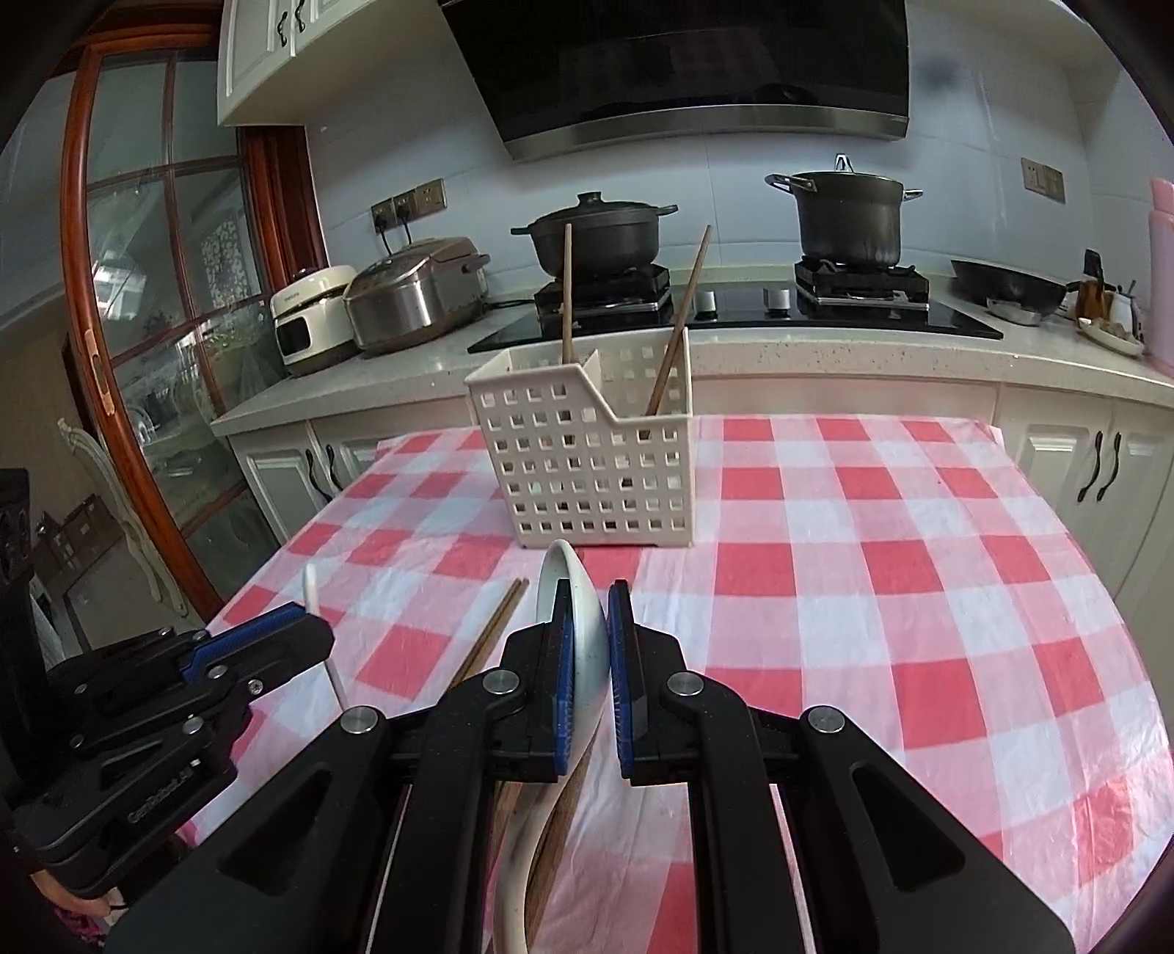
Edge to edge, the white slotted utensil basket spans 14 cm.
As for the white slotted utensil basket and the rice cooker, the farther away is the rice cooker.
